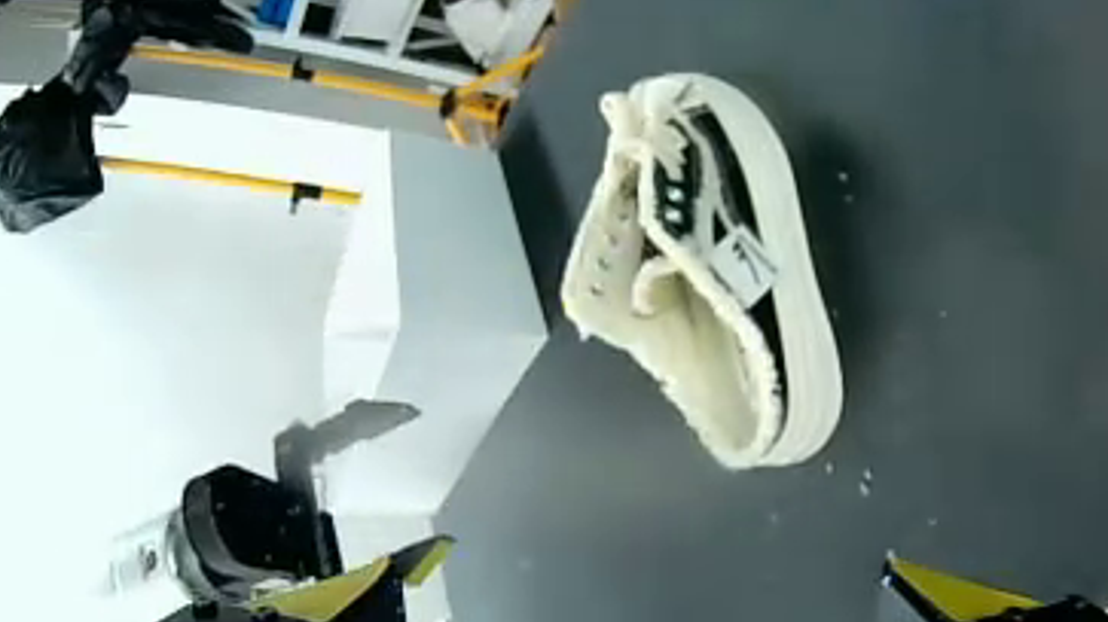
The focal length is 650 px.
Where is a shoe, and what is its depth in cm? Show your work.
Pixel: (746, 385)
Endpoints: (570, 310), (807, 249)
Span in pixels = sqrt((807 - 570)^2 + (310 - 249)^2) = 245 px
Physical span: about 13.3 cm
Distance from the camera = focal length * physical span / span in pixels = 650 * 13.3 / 245 = 35.3 cm
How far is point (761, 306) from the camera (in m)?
0.314
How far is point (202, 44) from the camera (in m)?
1.565
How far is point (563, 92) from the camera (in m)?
0.613
